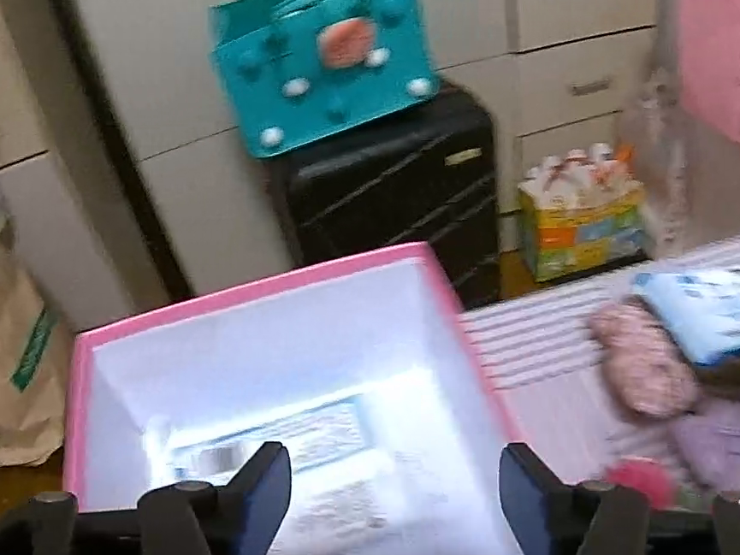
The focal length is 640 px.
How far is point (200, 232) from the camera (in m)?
1.153
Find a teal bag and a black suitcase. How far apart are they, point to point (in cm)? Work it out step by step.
Teal bag: at (316, 59), depth ≈ 83.3 cm
Black suitcase: at (411, 174), depth ≈ 94.3 cm
Gap across the image ≈ 19.5 cm
Depth gap = 94.3 − 83.3 = 11.0 cm
Straight-line distance = √(gap across the image² + depth gap²) = √(19.5² + 11.0²) = 22.4 cm
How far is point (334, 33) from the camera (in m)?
0.788
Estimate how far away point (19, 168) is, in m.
1.047
